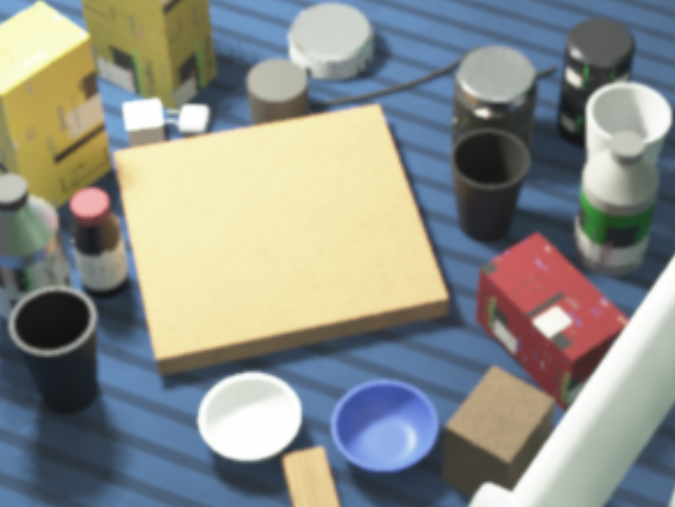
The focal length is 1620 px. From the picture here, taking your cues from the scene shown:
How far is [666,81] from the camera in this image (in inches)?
64.33

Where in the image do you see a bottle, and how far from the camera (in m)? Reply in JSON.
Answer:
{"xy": [616, 206], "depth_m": 1.401}

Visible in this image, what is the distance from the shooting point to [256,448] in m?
1.366

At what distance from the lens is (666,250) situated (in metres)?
1.495

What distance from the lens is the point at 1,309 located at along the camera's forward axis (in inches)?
56.60

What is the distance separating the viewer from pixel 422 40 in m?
1.677

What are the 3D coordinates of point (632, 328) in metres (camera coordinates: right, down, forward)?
(0.160, 0.041, 0.873)

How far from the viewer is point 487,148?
1.485 m

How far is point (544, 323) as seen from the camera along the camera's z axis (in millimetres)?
1349

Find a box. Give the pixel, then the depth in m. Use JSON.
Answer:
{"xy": [146, 10], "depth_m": 1.522}

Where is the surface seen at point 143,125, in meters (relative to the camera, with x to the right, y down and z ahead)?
(-0.184, -0.122, 1.560)

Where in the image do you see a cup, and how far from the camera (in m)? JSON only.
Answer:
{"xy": [489, 167], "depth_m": 1.500}

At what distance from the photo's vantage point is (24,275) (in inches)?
54.42
